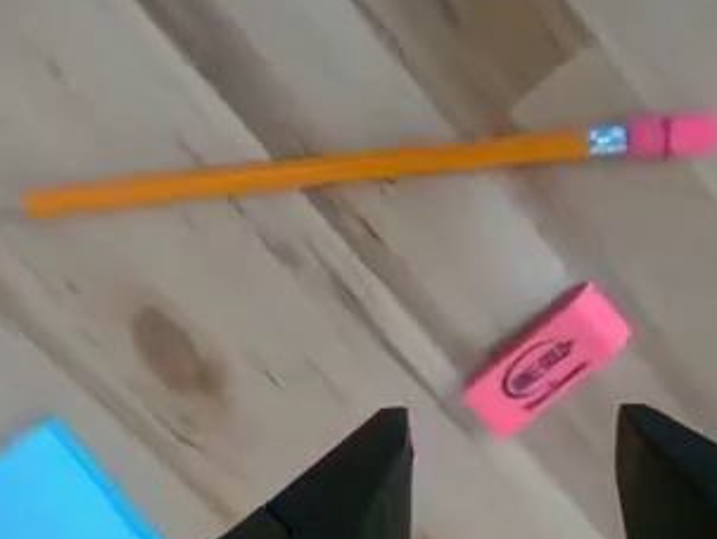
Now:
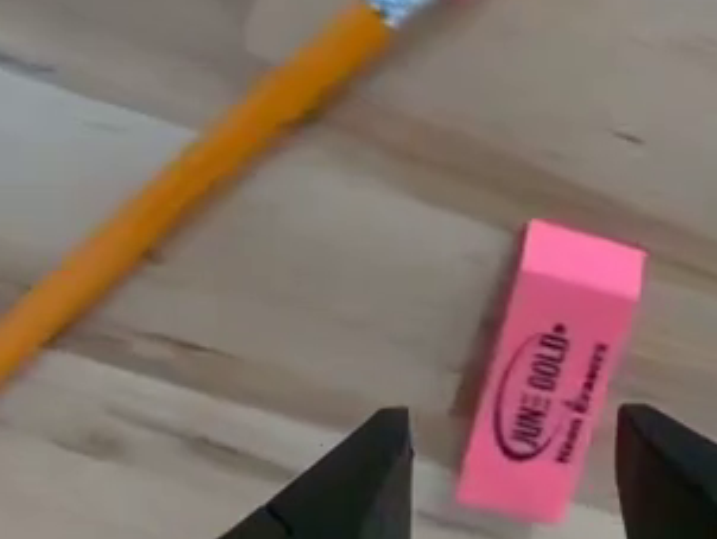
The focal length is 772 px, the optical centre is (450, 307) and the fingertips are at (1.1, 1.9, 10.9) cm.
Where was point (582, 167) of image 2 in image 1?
[630, 274]
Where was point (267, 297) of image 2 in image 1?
[431, 235]
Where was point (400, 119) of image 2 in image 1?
[561, 195]
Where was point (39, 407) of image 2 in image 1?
[268, 215]
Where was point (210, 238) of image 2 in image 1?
[425, 190]
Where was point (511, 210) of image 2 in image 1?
[584, 271]
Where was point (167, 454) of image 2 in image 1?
[319, 281]
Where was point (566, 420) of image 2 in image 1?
[544, 388]
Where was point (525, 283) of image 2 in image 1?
[568, 312]
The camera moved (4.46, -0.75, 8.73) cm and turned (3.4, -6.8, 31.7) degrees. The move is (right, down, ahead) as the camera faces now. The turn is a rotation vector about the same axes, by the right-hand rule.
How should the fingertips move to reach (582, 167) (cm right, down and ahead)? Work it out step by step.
In image 1: (630, 274)
Lens distortion: small
With the camera's turn undone = (630, 274) rotated by (-3.4, 6.8, -31.7) degrees = (690, 200)
Disparity in x = 690 - 582 = 108 px
Pixels from centre = 690 - 450 = 240 px
Depth = (focal length * move right - pixels from centre * move ahead) / disparity = (772 * 4.46 - 240 * 8.73) / 108 = (3443.12 - 2095.2) / 108 = 1347.92 / 108 = 12.5 cm
Right of the camera = (x - centre x) * depth / focal length = (582 - 450) * 12.5 / 772 = 2.1 cm
Down from the camera = (y - centre y) * depth / focal length = (167 - 307) * 12.5 / 772 = -2.3 cm
Offset = (right, down, depth) - fingertips = (2.1, -2.3, 12.5) - (1.1, 1.9, 10.9) = (1.0, -4.2, 1.6) cm
Between the fingers? no
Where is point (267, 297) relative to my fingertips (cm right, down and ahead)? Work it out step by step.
In image 1: (431, 235)
Lens distortion: small
With the camera's turn undone = (431, 235) rotated by (-3.4, 6.8, -31.7) degrees = (495, 275)
Disparity in x = 495 - 267 = 228 px
Pixels from centre = 495 - 450 = 45 px
Depth = (focal length * move right - pixels from centre * move ahead) / disparity = (772 * 4.46 - 45 * 8.73) / 228 = (3443.12 - 392.85) / 228 = 3050.27 / 228 = 13.4 cm
Right of the camera = (x - centre x) * depth / focal length = (267 - 450) * 13.4 / 772 = -3.2 cm
Down from the camera = (y - centre y) * depth / focal length = (297 - 307) * 13.4 / 772 = -0.2 cm
Offset = (right, down, depth) - fingertips = (-3.2, -0.2, 13.4) - (1.1, 1.9, 10.9) = (-4.3, -2.1, 2.5) cm
Between the fingers? no
